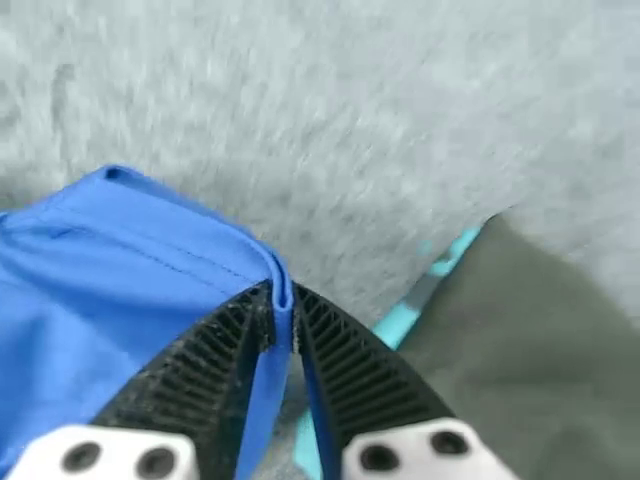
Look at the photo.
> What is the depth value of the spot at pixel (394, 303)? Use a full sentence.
The spot at pixel (394, 303) has a depth from the camera of 23.2 centimetres.
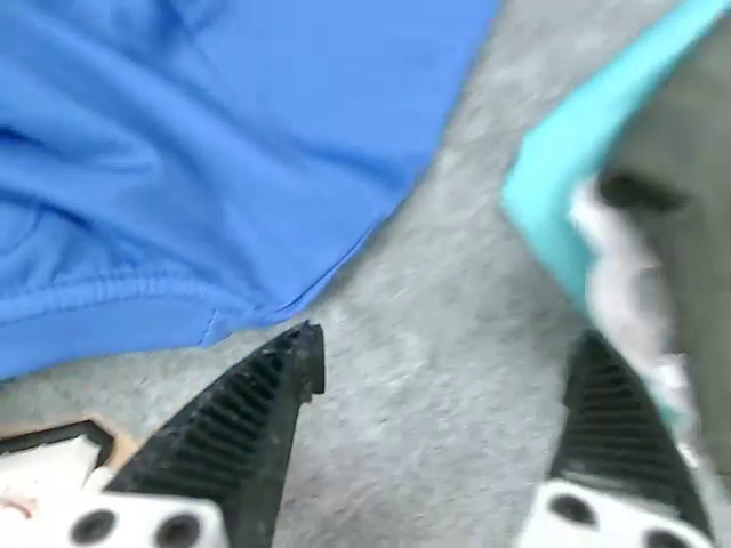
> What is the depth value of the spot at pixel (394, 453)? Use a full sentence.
The spot at pixel (394, 453) has a depth from the camera of 23.3 centimetres.
